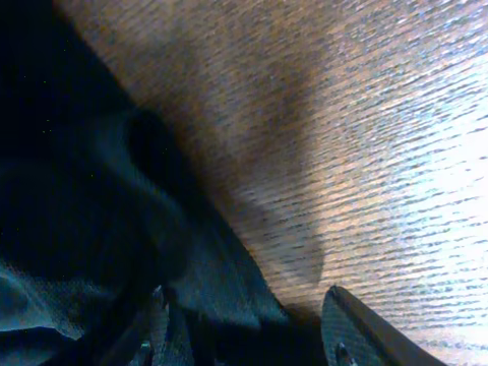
How far is the fingertip position from the long black fabric garment at (67, 209)? Roughly is fine.
The fingertips are 6 cm from the long black fabric garment at (67, 209).
